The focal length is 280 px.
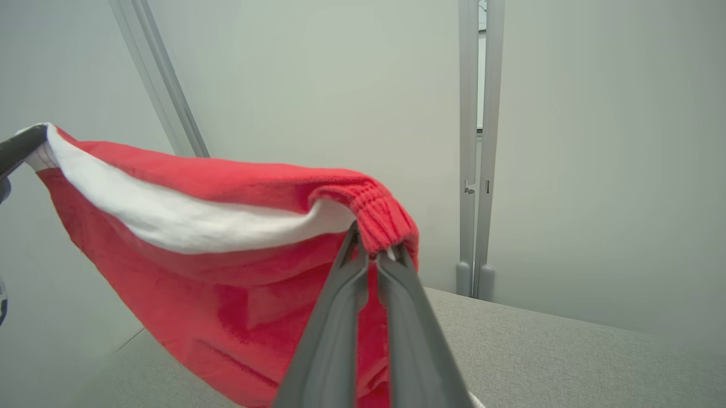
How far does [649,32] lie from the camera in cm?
43.3

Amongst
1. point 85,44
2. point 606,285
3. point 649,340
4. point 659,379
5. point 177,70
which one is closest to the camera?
point 659,379

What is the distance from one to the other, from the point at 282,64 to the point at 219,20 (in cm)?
24.8

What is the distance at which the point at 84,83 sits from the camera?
745 mm

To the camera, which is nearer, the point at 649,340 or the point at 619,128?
the point at 649,340

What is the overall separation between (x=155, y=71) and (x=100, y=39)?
166 mm

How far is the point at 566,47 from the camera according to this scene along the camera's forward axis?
0.495 meters

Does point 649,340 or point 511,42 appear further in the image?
point 511,42

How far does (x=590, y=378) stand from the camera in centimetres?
37.8

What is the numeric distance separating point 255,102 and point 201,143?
1.181 ft

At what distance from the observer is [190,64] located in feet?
3.079

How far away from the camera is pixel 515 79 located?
555 mm

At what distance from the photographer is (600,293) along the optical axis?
0.662m

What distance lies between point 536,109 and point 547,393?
0.498m

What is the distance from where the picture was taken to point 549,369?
39.5cm

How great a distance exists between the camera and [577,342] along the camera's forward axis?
432 millimetres

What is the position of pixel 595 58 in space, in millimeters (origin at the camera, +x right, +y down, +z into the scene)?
(414, -258, 483)

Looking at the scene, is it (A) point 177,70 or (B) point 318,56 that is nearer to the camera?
(B) point 318,56

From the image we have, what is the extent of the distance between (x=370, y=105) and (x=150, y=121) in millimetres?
749

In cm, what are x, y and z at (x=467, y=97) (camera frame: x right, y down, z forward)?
(22.9, -23.1, 60.8)

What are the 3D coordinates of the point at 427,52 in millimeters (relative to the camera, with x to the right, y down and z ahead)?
(141, -327, 603)

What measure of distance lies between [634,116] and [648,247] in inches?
11.25

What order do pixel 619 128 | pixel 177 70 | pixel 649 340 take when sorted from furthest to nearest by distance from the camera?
pixel 177 70 > pixel 619 128 > pixel 649 340
